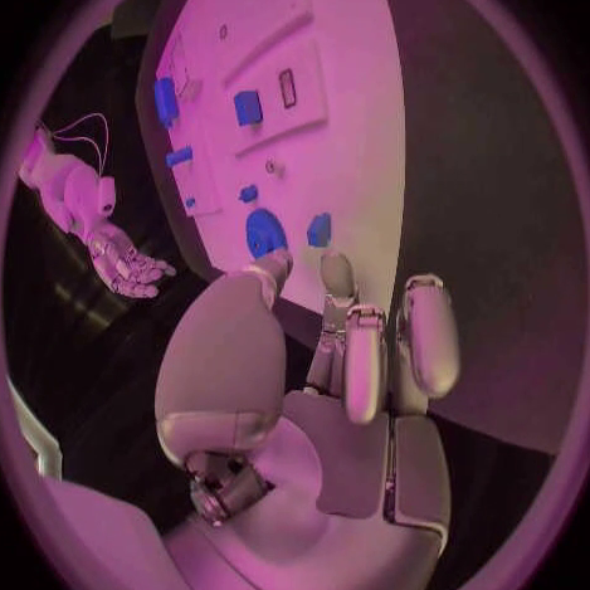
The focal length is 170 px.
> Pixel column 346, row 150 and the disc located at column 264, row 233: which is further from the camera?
I'd go with the disc located at column 264, row 233.
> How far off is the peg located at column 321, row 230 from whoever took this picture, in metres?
I'd estimate 0.130 m.
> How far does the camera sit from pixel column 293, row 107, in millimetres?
I'd estimate 96 mm.
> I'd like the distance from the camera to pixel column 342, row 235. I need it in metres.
Its depth is about 0.142 m.
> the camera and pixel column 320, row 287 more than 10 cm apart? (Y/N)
Y
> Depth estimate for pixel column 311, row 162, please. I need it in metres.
About 0.123 m.
